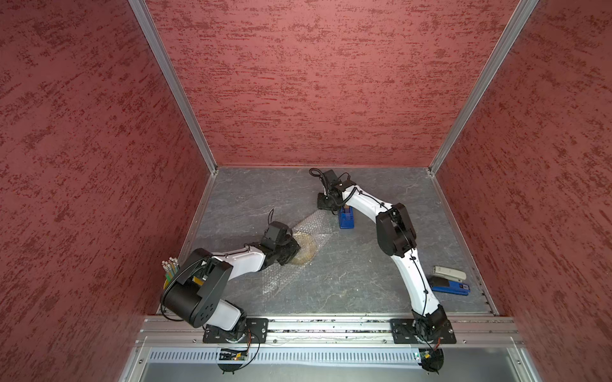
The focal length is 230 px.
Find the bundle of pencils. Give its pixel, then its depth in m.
(170, 266), 0.715 m
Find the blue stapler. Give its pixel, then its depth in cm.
(454, 287), 81.9 cm
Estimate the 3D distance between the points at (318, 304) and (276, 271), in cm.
19.6
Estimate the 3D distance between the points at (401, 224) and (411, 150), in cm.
63.3
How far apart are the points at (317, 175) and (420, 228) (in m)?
0.52
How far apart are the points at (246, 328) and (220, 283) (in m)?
0.40
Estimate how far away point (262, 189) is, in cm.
114.6
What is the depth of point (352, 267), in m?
0.90
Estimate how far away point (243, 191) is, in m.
1.14
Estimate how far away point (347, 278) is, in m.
0.87
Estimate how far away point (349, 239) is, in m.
0.97
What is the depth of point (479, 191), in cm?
94.0
